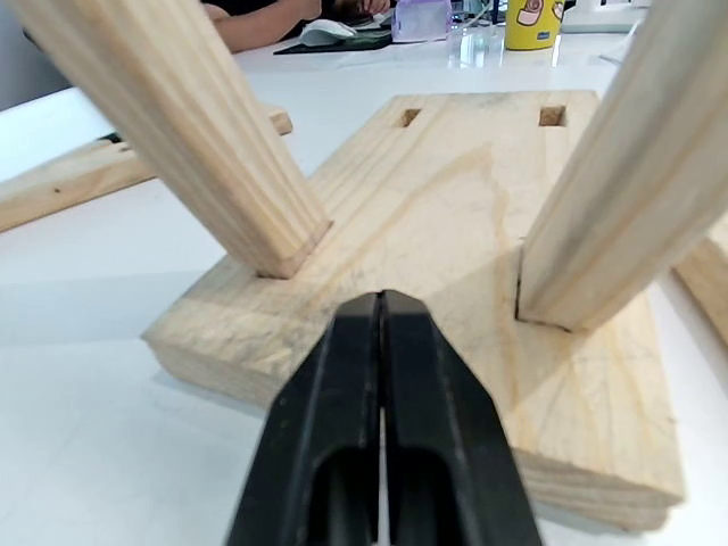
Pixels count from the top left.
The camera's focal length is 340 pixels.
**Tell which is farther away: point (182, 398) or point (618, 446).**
My answer is point (182, 398).

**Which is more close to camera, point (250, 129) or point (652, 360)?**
Point (652, 360) is closer to the camera.

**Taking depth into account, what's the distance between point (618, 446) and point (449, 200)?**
Straight line: 4.2 inches.

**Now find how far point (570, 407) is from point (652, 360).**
Looks like 1.0 inches.

